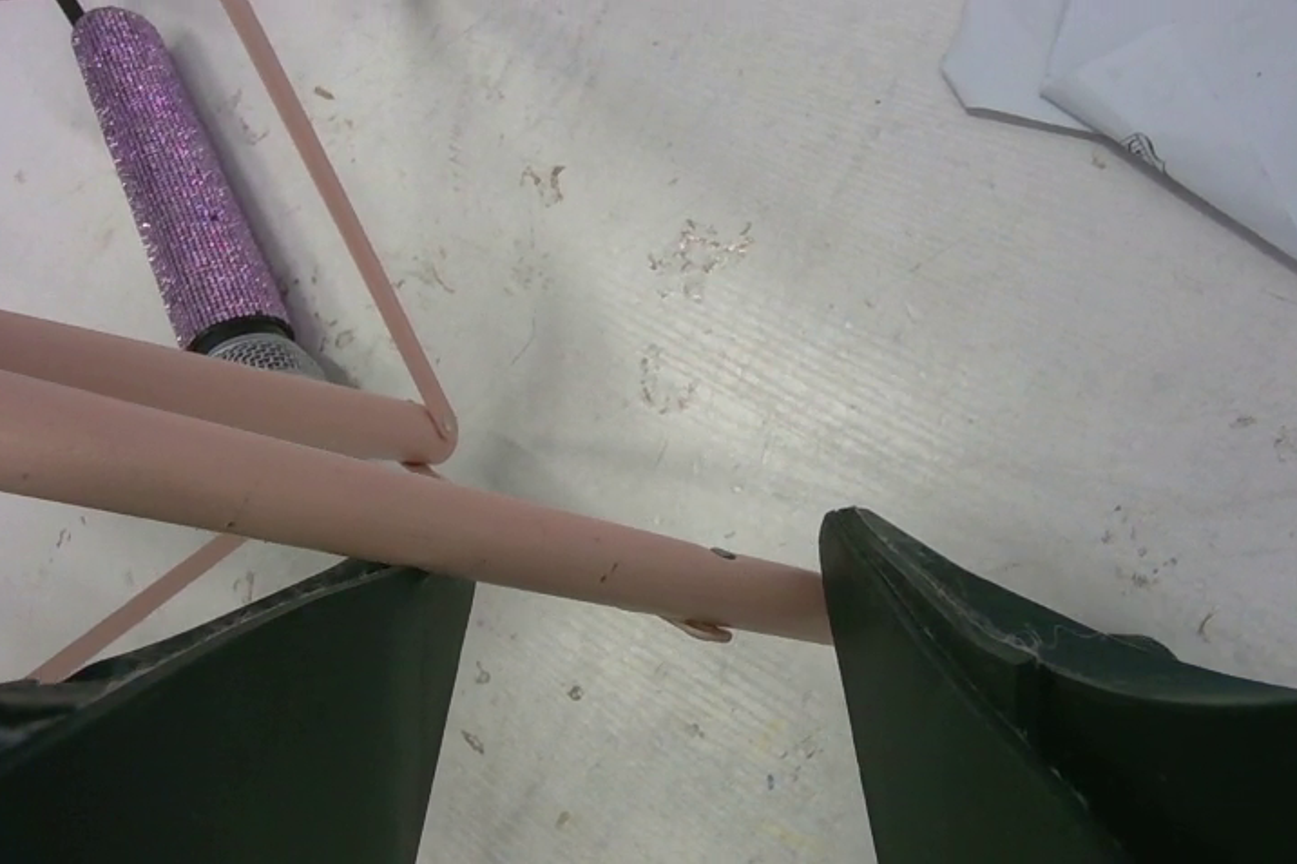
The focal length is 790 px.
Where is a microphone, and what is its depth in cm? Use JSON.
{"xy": [225, 307], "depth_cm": 29.3}
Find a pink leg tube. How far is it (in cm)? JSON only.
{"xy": [0, 430], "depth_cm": 8.5}
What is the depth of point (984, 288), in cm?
24.4
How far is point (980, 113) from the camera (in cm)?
24.9
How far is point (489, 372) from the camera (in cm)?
29.8
